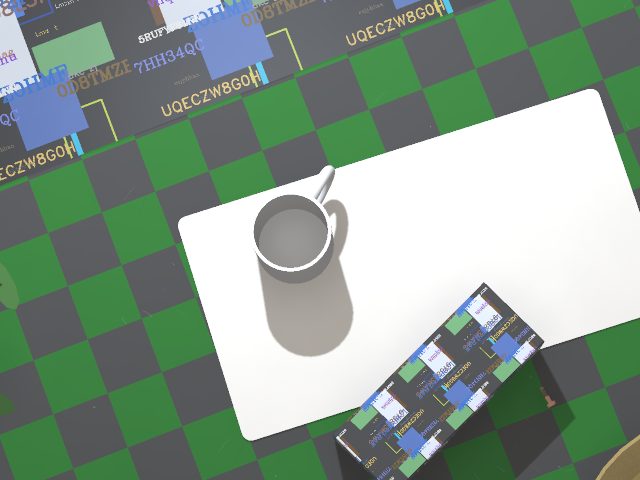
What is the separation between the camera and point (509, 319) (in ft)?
6.276

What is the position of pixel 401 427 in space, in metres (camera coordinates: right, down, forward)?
(0.069, 0.159, 1.902)

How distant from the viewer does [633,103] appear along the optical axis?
2.009m

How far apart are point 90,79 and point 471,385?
94.5 centimetres

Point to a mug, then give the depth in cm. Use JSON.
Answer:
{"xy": [295, 232], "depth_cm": 199.6}

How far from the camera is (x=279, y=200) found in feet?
6.373

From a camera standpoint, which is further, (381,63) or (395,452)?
(381,63)

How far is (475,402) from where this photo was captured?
6.244 ft

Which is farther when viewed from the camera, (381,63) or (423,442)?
(381,63)

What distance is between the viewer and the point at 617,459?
6.298 feet

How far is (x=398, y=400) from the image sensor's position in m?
1.906

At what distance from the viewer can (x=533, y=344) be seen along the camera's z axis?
6.263ft

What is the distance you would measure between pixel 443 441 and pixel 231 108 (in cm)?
36.4

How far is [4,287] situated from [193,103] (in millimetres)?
948

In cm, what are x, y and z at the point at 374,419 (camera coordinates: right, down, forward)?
(4.6, 15.3, 190.4)

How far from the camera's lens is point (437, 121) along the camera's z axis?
2012 millimetres

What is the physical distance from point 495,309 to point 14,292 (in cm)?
41.8
